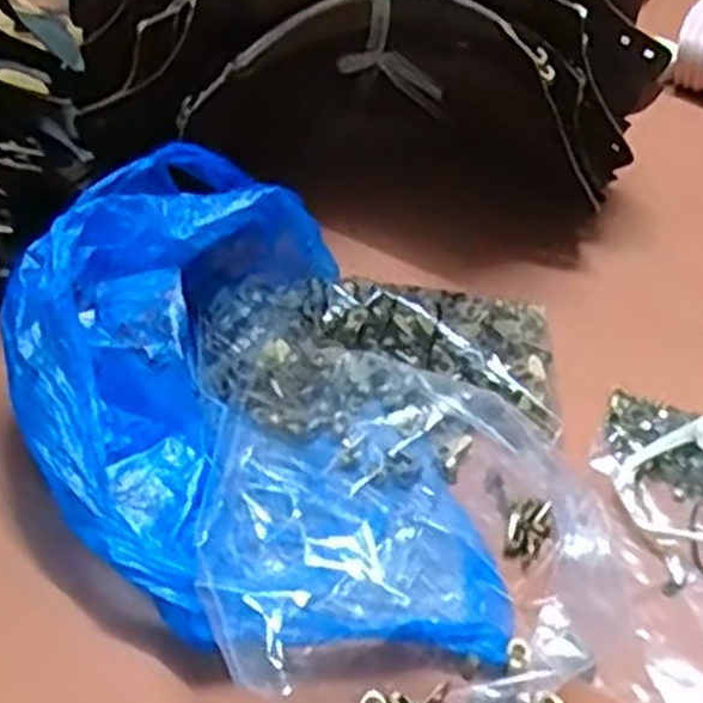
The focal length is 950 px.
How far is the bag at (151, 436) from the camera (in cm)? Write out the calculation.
Endpoints: (225, 159), (91, 553)
Real span ≈ 16.6 cm
Span in pixels = sqrt((225 - 91)^2 + (553 - 159)^2) = 416 px
Depth = focal length * real span / span in pixels = 950 * 16.6 / 416 = 37.9 cm
